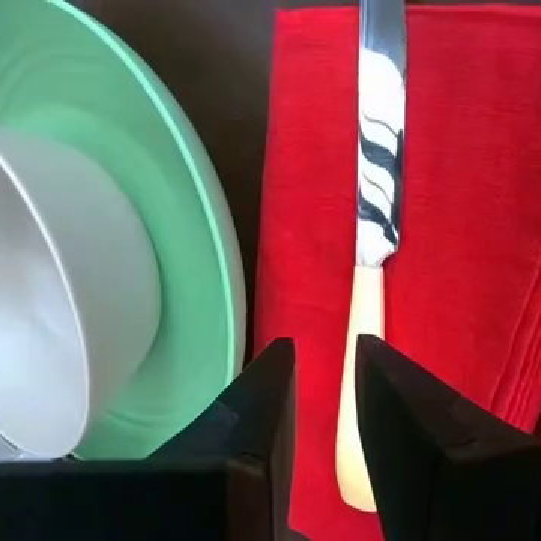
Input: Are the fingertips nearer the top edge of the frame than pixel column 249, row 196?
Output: no
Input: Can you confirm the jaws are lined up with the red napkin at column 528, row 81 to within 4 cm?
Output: no
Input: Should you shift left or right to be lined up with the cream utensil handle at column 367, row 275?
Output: right
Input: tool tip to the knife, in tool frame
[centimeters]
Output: 2.3 to the right; 3.7 up; 6.8 forward
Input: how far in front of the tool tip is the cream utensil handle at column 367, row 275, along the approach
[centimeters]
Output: 7.7
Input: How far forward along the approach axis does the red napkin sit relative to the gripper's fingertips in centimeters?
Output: 4.9
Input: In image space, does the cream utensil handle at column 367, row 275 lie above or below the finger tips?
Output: above
